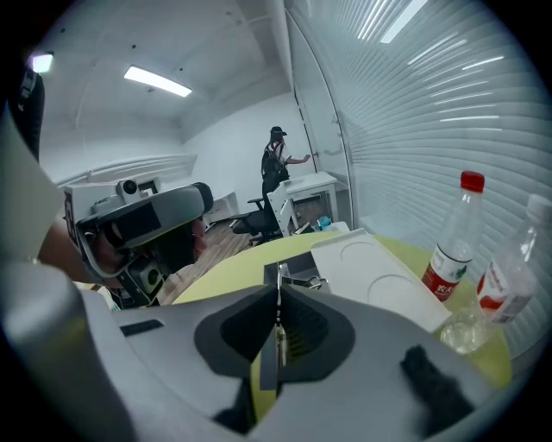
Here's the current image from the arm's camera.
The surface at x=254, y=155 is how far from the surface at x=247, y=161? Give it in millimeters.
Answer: They're about 201 millimeters apart.
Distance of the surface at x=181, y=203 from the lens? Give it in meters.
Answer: It's 0.077 meters away.
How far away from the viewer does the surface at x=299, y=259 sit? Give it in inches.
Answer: The depth is 12.2 inches.
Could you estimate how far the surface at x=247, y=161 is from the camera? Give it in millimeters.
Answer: 3050 millimeters from the camera.
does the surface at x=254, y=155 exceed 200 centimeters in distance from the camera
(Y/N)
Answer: Y
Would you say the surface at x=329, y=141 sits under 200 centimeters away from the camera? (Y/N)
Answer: Y
